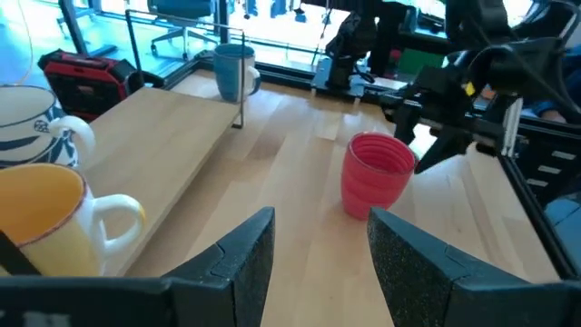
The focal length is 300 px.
**Question:** Counting the red mug at (x=379, y=158) and the glossy blue floral mug at (x=37, y=127), how many lie further right in the image than the glossy blue floral mug at (x=37, y=127): one or none?
**Answer:** One.

**Question:** If this photo were rotated 90 degrees counterclockwise, would the red mug at (x=379, y=158) end up below or above the glossy blue floral mug at (x=37, y=127)?
**Answer:** Above.

